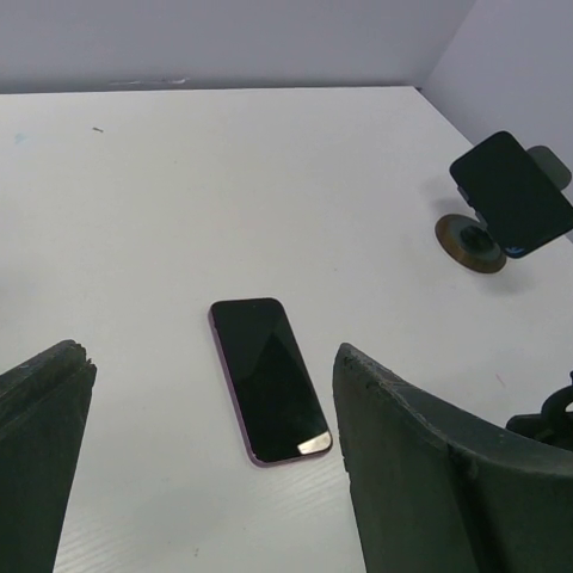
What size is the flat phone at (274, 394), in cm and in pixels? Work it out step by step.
Real size ~ 14.6 cm
Edge pixels: (247, 299), (294, 461)
Apparent size = sqrt((294 - 247)**2 + (461 - 299)**2) = 169 px
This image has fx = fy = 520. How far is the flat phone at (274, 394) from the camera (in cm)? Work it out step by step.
Distance from the camera = focal length * real size / apparent size = 520 * 14.6 / 169 = 44.9 cm
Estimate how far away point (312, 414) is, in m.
0.418
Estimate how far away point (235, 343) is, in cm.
43.9
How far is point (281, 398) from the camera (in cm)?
41.9
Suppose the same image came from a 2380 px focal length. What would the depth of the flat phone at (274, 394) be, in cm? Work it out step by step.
Distance from the camera = focal length * real size / apparent size = 2380 * 14.6 / 169 = 205.6 cm
